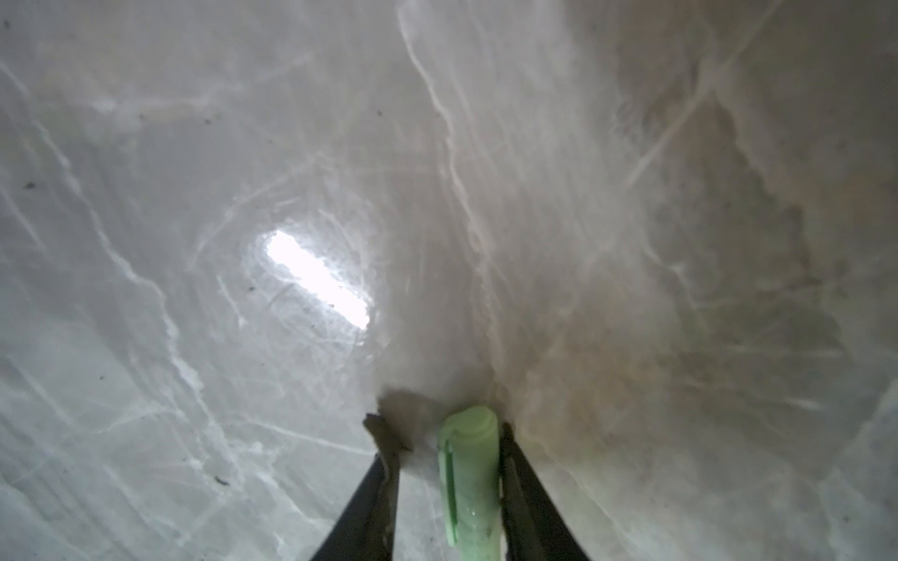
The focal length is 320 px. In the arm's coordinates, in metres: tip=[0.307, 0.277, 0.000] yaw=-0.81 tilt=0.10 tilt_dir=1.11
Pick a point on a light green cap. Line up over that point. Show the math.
Light green cap: pixel (471, 476)
Going straight down, the gripper lands at: (444, 459)
Offset right in the image ≈ 0.008 m
Offset up in the image ≈ 0.001 m
Image right, in the arm's axes = (cos(yaw), sin(yaw)) = (cos(-0.81), sin(-0.81)) = (0.689, -0.724)
Image up, in the arm's axes = (-sin(yaw), cos(yaw)) = (0.724, 0.689)
Move = offset right × image right + offset up × image up = 0.008 × (0.689, -0.724) + 0.001 × (0.724, 0.689) = (0.006, -0.005) m
Target = tip + move = (0.307, 0.277) + (0.006, -0.005) = (0.313, 0.272) m
Length of the move = √(0.006² + (-0.005)²) = 0.008 m
Already lined up (within 0.02 m)? 0.008 < 0.02, so yes
